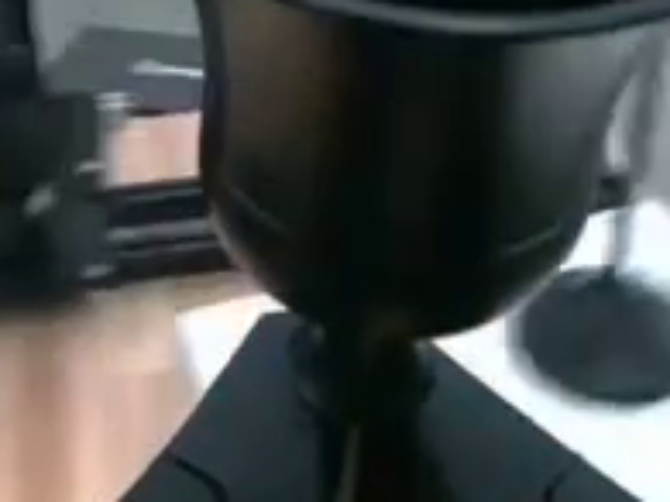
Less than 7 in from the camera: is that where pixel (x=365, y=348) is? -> Yes.
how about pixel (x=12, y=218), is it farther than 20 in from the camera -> Yes.
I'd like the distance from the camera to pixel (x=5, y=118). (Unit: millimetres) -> I'd estimate 602 mm.
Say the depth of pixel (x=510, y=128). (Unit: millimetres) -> The depth is 69 mm.
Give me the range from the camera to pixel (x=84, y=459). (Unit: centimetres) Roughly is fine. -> Its depth is about 57 cm.
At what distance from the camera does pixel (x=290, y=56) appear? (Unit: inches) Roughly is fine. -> About 3 in.
